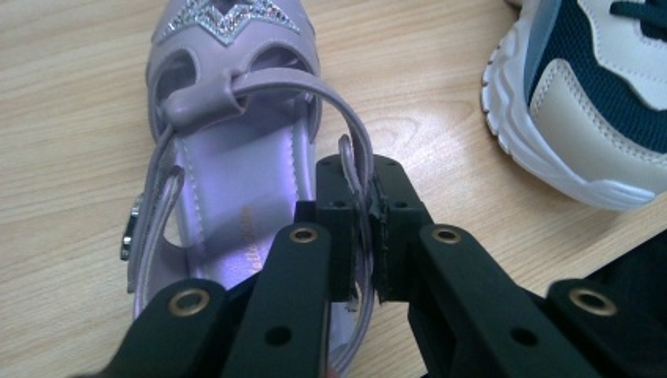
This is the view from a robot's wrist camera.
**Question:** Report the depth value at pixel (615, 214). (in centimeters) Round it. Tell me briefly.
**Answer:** Relative to the camera, pixel (615, 214) sits at a depth of 17 cm.

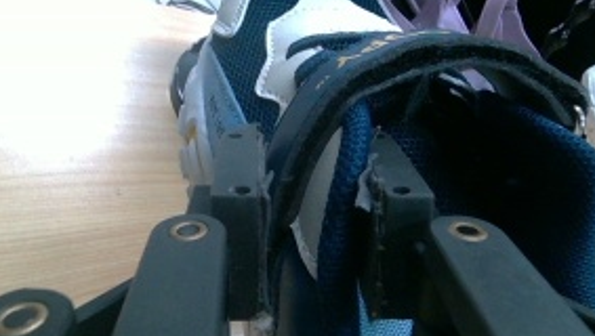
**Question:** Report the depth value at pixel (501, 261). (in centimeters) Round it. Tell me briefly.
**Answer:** Relative to the camera, pixel (501, 261) sits at a depth of 7 cm.

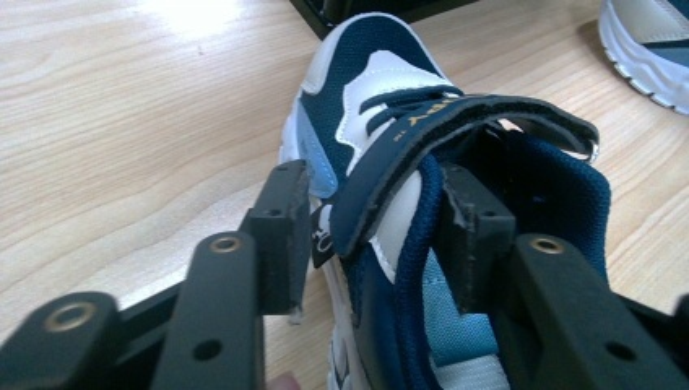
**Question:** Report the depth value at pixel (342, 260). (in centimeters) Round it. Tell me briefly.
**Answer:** Relative to the camera, pixel (342, 260) sits at a depth of 9 cm.

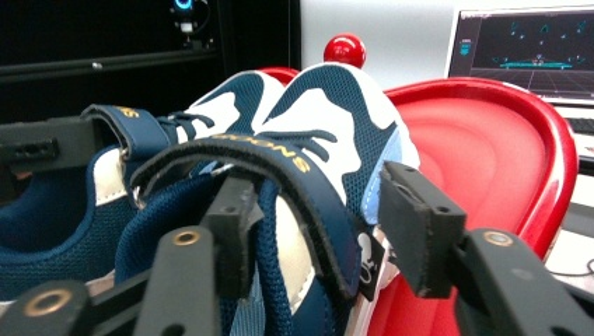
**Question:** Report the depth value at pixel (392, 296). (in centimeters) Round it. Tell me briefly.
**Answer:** Relative to the camera, pixel (392, 296) sits at a depth of 15 cm.

